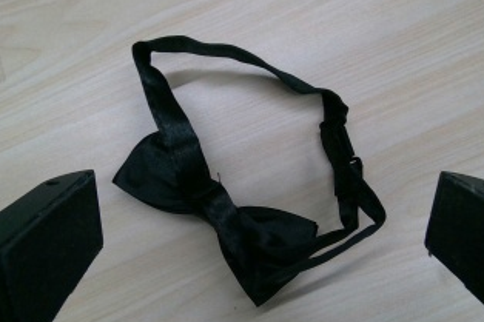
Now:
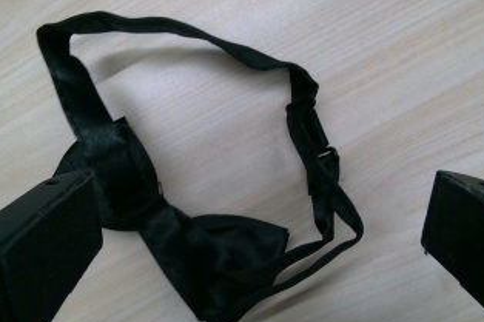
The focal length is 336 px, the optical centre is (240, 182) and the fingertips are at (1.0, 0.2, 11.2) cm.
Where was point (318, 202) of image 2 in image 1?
[343, 201]
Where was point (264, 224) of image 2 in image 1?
[298, 217]
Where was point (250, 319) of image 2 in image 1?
[280, 298]
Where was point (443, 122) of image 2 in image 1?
[443, 146]
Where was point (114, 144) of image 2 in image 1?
[189, 137]
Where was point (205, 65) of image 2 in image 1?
[254, 86]
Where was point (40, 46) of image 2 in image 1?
[134, 58]
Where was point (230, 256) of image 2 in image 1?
[272, 238]
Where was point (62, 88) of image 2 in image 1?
[149, 91]
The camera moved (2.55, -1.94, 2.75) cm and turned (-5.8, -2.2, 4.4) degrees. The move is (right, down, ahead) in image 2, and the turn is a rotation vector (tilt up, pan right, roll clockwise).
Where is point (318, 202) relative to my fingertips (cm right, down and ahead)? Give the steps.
Same point in image 1: (343, 201)
Lens distortion: small
With the camera's turn undone = (343, 201) rotated by (5.8, 2.2, -4.4) degrees = (357, 158)
Shift in y = 158 - 202 = -44 px
Pixels from centre = 158 - 182 = -24 px
Depth = (focal length · move down - pixels from centre · move ahead) / shift = (336 · (-1.94) - (-24) · 2.75) / (-44) = (-651.84 - (-66)) / (-44) = -585.84 / (-44) = 13.3 cm
Right of the camera = (x - centre x) · depth / focal length = (318 - 240) · 13.3 / 336 = 3.1 cm
Down from the camera = (y - centre y) · depth / focal length = (202 - 182) · 13.3 / 336 = 0.8 cm
Offset = (right, down, depth) - fingertips = (3.1, 0.8, 13.3) - (1.0, 0.2, 11.2) = (2.1, 0.6, 2.1) cm
Between the fingers? no
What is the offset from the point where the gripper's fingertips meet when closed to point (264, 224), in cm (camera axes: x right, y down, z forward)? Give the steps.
Same point in image 1: (298, 217)
Lens distortion: small
With the camera's turn undone = (298, 217) rotated by (5.8, 2.2, -4.4) degrees = (312, 178)
Shift in x = 312 - 264 = 48 px
Pixels from centre = 312 - 240 = 72 px
Depth = (focal length · move right - pixels from centre · move ahead) / shift = (336 · 2.55 - 72 · 2.75) / 48 = (856.8 - 198) / 48 = 658.8 / 48 = 13.7 cm
Right of the camera = (x - centre x) · depth / focal length = (264 - 240) · 13.7 / 336 = 1.0 cm
Down from the camera = (y - centre y) · depth / focal length = (224 - 182) · 13.7 / 336 = 1.7 cm
Offset = (right, down, depth) - fingertips = (1.0, 1.7, 13.7) - (1.0, 0.2, 11.2) = (0.0, 1.5, 2.5) cm
Between the fingers? no
